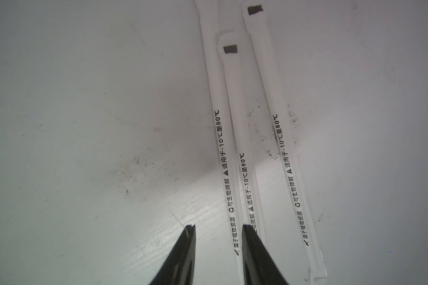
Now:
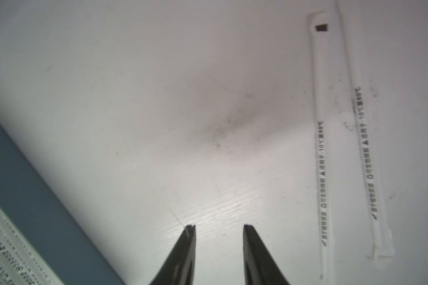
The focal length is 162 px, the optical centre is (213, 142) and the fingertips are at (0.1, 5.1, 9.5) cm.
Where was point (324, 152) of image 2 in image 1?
[249, 186]
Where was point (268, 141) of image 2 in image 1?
[188, 181]
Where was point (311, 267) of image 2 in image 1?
out of view
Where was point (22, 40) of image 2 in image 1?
out of view
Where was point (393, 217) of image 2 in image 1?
[322, 240]
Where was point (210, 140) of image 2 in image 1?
[117, 186]
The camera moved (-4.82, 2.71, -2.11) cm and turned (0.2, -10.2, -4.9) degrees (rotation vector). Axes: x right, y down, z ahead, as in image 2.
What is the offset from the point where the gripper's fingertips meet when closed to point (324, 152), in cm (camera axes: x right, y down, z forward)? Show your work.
In image 1: (249, 186)
Lens distortion: small
Corrected for the turn = (249, 186) rotated by (-0.2, 10.2, 4.9) degrees = (277, 193)
Parallax in x = 277 − 324 = -47 px
Pixels from centre = 277 − 213 = 64 px
Depth = (focal length × move right − pixels from centre × move ahead) / parallax = (162 × (-4.82) − 64 × (-2.11)) / (-47) = (-780.84 − (-135.04)) / (-47) = -645.8 / (-47) = 13.7 cm
Right of the camera = (x − centre x) × depth / focal length = (324 − 213) × 13.7 / 162 = 9.4 cm
Down from the camera = (y − centre y) × depth / focal length = (152 − 142) × 13.7 / 162 = 0.8 cm
Offset = (right, down, depth) − fingertips = (9.4, 0.8, 13.7) − (0.1, 5.1, 9.5) = (9.3, -4.3, 4.2) cm
Between the fingers? no
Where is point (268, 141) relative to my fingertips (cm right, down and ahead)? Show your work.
In image 1: (188, 181)
Lens distortion: small
Corrected for the turn = (188, 181) rotated by (-0.2, 10.2, 4.9) degrees = (214, 180)
Parallax in x = 214 − 268 = -54 px
Pixels from centre = 214 − 213 = 1 px
Depth = (focal length × move right − pixels from centre × move ahead) / parallax = (162 × (-4.82) − 1 × (-2.11)) / (-54) = (-780.84 − (-2.11)) / (-54) = -778.73 / (-54) = 14.4 cm
Right of the camera = (x − centre x) × depth / focal length = (268 − 213) × 14.4 / 162 = 4.9 cm
Down from the camera = (y − centre y) × depth / focal length = (141 − 142) × 14.4 / 162 = -0.1 cm
Offset = (right, down, depth) − fingertips = (4.9, -0.1, 14.4) − (0.1, 5.1, 9.5) = (4.8, -5.2, 4.9) cm
Between the fingers? no
